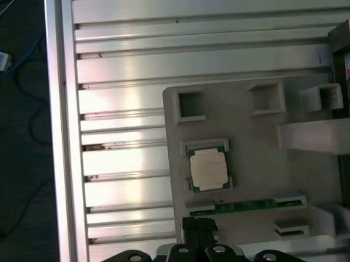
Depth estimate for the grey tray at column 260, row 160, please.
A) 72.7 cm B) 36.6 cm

B)

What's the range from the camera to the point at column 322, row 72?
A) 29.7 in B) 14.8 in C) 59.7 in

B)

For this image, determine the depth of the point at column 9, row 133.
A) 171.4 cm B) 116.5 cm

B)

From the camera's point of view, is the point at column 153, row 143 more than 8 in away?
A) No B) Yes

B)

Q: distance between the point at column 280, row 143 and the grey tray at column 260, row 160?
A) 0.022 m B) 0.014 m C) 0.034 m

C)

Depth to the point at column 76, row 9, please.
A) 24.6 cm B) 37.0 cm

B)

